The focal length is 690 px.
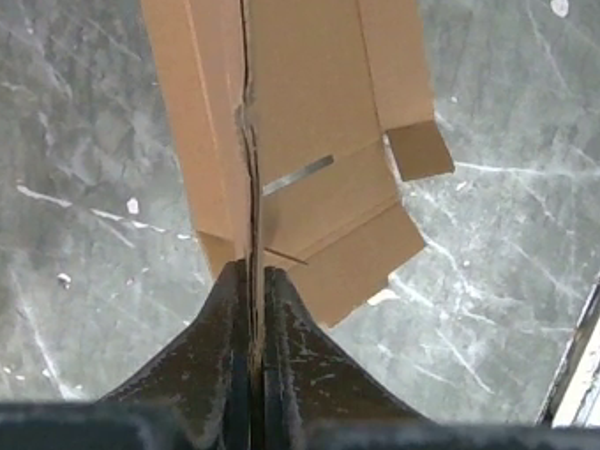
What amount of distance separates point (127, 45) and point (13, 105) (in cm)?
7.0

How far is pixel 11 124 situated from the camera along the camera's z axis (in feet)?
1.175

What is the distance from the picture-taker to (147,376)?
0.283 ft

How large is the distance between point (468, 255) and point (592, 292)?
73mm

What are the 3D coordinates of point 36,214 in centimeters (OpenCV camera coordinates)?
(-14.5, -0.6, 37.1)

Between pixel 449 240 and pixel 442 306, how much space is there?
0.124ft

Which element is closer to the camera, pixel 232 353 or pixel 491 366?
pixel 232 353

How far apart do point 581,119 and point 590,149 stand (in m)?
0.017

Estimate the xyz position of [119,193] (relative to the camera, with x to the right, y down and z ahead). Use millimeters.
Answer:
(-98, -17, 369)

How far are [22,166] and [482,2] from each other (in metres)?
0.255

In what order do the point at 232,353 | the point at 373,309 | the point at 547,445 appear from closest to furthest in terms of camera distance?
1. the point at 547,445
2. the point at 232,353
3. the point at 373,309

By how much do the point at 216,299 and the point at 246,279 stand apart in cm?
1.3

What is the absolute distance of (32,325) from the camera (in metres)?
0.389

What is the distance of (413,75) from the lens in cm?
35.1

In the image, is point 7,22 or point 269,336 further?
point 7,22

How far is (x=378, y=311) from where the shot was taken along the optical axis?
0.390m

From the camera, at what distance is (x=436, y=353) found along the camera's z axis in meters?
0.397

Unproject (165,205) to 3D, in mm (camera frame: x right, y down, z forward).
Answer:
(-73, -11, 371)

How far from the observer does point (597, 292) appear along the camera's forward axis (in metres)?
0.389

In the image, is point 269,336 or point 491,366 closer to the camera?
point 269,336

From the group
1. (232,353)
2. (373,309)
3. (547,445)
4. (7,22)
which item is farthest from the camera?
(373,309)

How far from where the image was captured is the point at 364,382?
0.085 metres

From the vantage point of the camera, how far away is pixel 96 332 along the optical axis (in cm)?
39.1
